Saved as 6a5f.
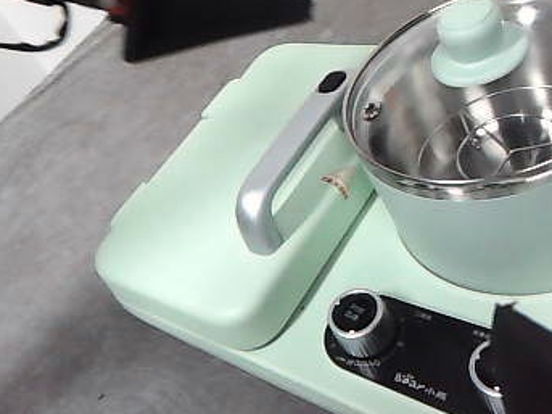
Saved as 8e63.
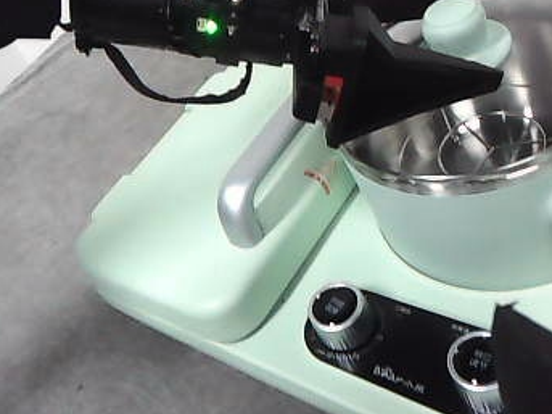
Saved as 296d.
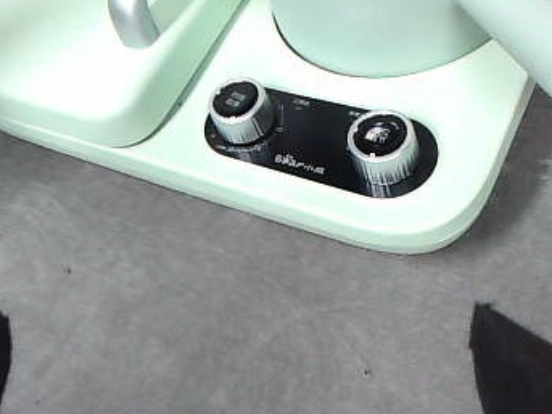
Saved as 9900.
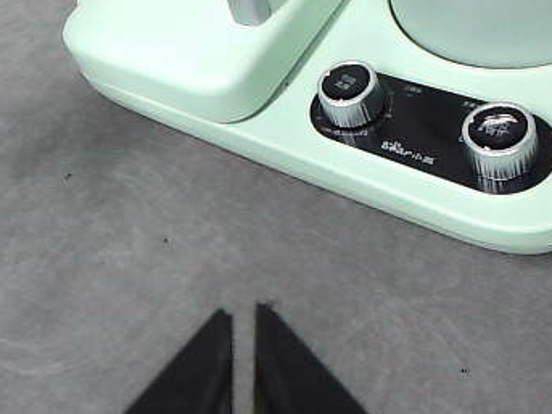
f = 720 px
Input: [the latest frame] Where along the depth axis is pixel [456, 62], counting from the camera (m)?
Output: 0.396m
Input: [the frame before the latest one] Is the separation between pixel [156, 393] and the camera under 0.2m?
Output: No
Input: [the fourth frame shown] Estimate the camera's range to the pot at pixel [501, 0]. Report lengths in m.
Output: 0.343m
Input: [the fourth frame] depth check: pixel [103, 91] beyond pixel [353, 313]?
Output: Yes
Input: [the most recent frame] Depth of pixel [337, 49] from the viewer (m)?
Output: 0.428m
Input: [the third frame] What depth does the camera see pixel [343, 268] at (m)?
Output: 0.404m
